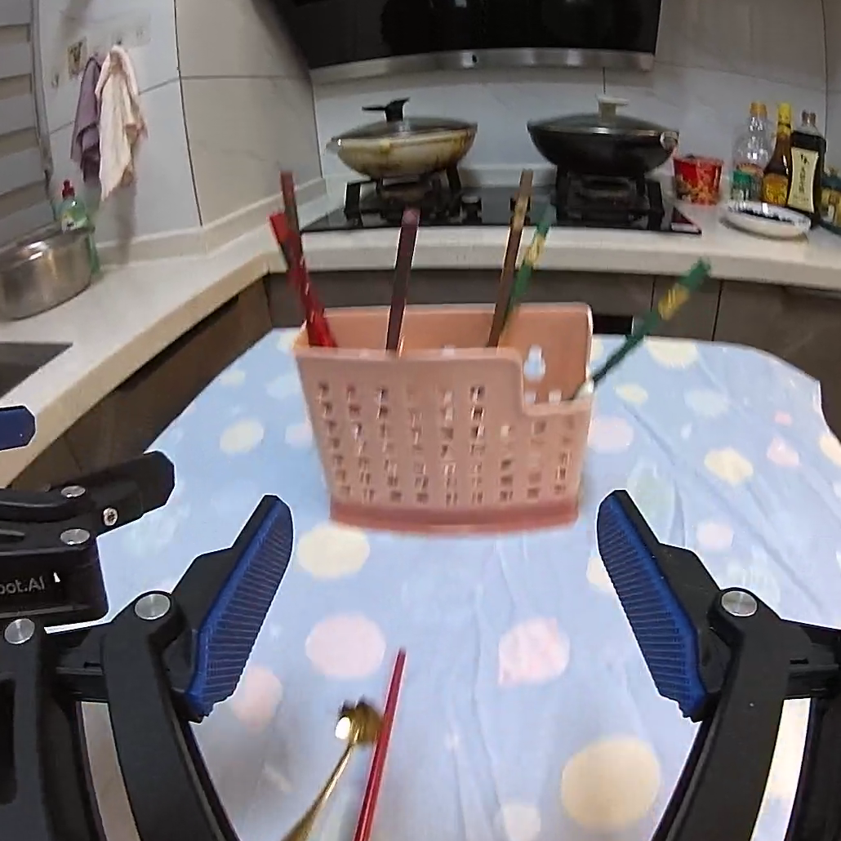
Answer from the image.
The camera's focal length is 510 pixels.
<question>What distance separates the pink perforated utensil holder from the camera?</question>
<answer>About 31.5 cm</answer>
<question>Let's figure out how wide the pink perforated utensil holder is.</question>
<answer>About 18.0 cm</answer>
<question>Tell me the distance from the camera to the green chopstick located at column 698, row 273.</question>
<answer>About 24.6 cm</answer>
